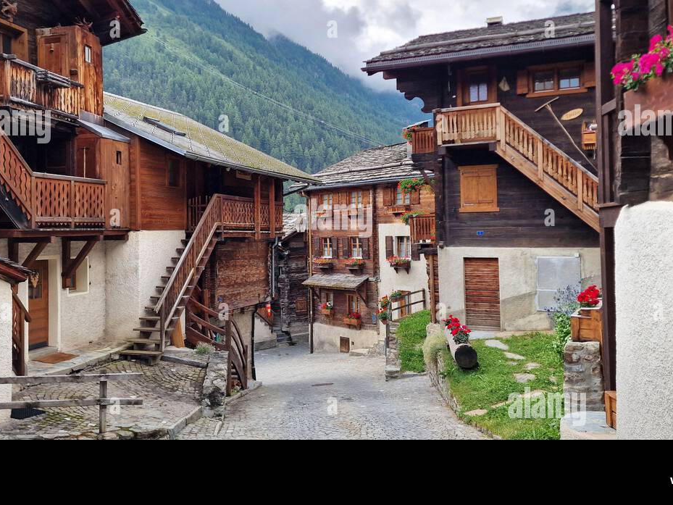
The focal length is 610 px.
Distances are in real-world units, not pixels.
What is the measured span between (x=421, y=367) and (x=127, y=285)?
9299 millimetres

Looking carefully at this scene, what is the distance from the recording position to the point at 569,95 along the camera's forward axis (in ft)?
55.6

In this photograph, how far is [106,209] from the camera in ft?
48.0

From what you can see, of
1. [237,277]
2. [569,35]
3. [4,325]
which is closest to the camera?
[4,325]

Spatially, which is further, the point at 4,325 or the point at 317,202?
the point at 317,202

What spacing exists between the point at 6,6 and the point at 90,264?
20.9 ft

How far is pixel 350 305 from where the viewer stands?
37.1m

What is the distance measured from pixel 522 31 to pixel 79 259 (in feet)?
44.2

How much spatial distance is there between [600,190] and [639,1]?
2.39 m

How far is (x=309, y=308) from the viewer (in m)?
38.7

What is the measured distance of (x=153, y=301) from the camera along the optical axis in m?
16.1

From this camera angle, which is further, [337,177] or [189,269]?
[337,177]

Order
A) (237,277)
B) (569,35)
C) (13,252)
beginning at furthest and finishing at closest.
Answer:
1. (237,277)
2. (569,35)
3. (13,252)

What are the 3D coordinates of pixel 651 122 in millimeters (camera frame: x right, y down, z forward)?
(3262, -1342, 6303)

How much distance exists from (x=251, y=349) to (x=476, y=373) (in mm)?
11228

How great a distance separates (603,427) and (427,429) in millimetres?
3996

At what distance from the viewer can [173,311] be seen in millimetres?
15586

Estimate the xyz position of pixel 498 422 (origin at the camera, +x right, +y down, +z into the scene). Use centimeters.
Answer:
(273, 287, 1028)

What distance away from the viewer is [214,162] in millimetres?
16747

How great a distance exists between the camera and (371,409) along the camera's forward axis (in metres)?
13.8

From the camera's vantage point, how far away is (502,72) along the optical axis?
56.8ft

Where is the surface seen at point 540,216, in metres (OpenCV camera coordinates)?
(5.68, -0.99, 16.92)

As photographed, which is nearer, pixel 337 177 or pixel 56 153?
pixel 56 153
